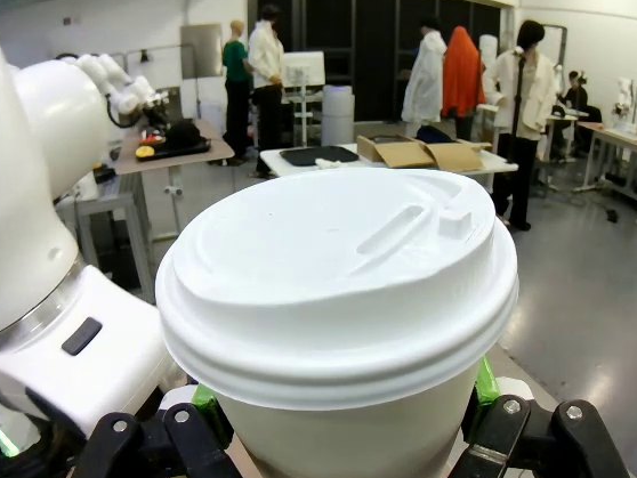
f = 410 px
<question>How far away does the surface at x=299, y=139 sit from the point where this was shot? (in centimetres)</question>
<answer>about 511.5 cm</answer>
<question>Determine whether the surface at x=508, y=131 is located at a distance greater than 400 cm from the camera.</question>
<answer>no</answer>
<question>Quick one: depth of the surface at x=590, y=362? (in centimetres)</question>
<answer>about 189.6 cm</answer>
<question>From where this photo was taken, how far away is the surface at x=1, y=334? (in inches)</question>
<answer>about 5.6 in</answer>
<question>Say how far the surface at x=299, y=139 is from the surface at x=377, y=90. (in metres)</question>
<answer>about 2.490 m</answer>
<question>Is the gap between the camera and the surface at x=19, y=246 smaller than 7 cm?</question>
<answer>no</answer>
